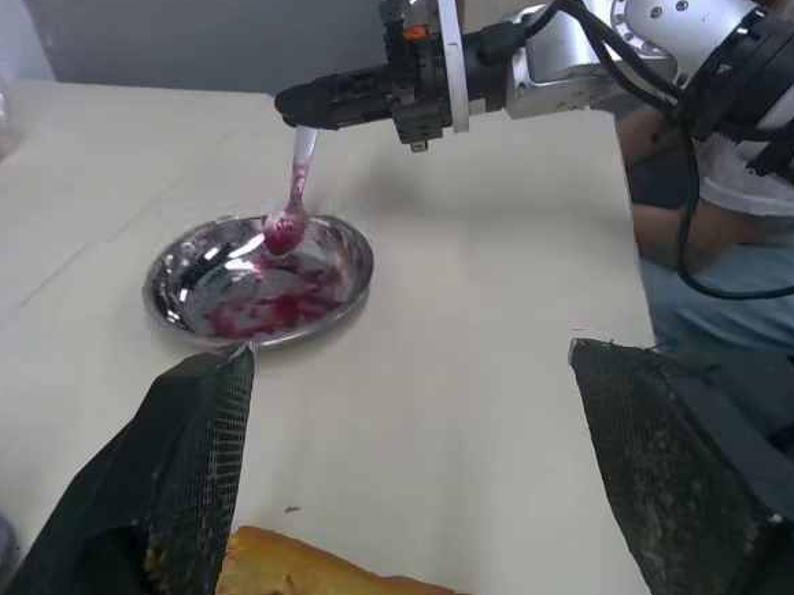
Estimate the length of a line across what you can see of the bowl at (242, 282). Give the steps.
True span ≈ 13.4 cm
Edge pixels: (146, 282), (369, 282)
Apparent span = 369 − 146 = 223 px
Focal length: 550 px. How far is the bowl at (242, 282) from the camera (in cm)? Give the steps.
Distance = focal length × true span / apparent span = 550 × 13.4 / 223 = 33.0 cm
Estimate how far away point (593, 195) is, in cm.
43.5
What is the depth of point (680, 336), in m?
0.865
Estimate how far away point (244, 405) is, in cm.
9.9
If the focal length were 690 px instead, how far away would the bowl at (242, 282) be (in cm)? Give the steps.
Distance = focal length × true span / apparent span = 690 × 13.4 / 223 = 41.5 cm
